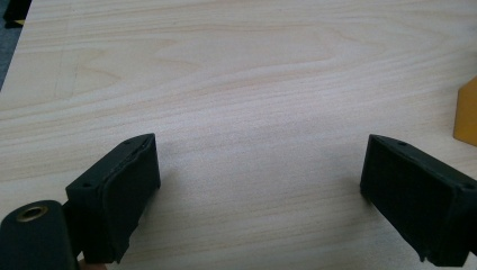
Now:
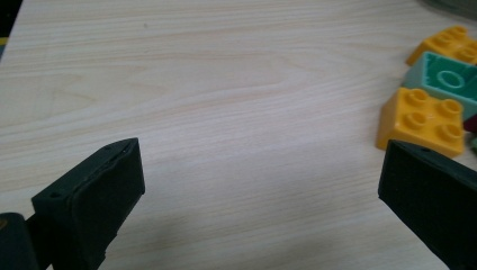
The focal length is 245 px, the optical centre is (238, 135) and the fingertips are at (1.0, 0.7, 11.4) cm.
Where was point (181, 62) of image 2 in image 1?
[215, 35]
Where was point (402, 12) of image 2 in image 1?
out of view
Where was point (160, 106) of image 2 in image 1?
[192, 85]
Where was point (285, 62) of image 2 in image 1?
[335, 34]
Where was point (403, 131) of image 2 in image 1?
out of view
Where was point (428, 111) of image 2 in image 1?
out of view
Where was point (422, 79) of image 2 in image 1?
out of view
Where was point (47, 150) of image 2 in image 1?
[70, 133]
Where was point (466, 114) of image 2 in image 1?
out of view
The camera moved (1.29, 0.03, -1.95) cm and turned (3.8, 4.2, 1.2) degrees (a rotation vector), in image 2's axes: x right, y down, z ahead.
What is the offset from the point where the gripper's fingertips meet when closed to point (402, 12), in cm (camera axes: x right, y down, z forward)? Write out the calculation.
Same point in image 1: out of view, so can't triangulate
Depth by eye ≈ 20.7 cm
Right of the camera ≈ 14.0 cm
Down from the camera ≈ -10.5 cm
From the fingertips = (right, down, depth) − fingertips = (14.0, -10.5, 20.7) − (1.0, 0.7, 11.4) = (13.0, -11.2, 9.3) cm
Would closing now pinch that exact spot? no
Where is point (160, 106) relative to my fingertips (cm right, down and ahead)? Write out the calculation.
Same point in image 1: (192, 85)
Lens distortion: small
Corrected for the turn = (192, 85) rotated by (-3.8, -4.2, -1.2) degrees = (173, 102)
Disparity in x = 173 − 160 = 13 px
Pixels from centre = 173 − 238 = -65 px
Depth = (focal length × move right − pixels from centre × move ahead) ÷ disparity = (245 × 1.29 − (-65) × (-1.95)) ÷ 13 = (316.05 − 126.75) ÷ 13 = 189.3 ÷ 13 = 14.6 cm
Right of the camera = (x − centre x) × depth ÷ focal length = (160 − 238) × 14.6 ÷ 245 = -4.6 cm
Down from the camera = (y − centre y) × depth ÷ focal length = (106 − 135) × 14.6 ÷ 245 = -1.7 cm
From the fingertips = (right, down, depth) − fingertips = (-4.6, -1.7, 14.6) − (1.0, 0.7, 11.4) = (-5.6, -2.4, 3.2) cm
Would closing now pinch that exact spot? no
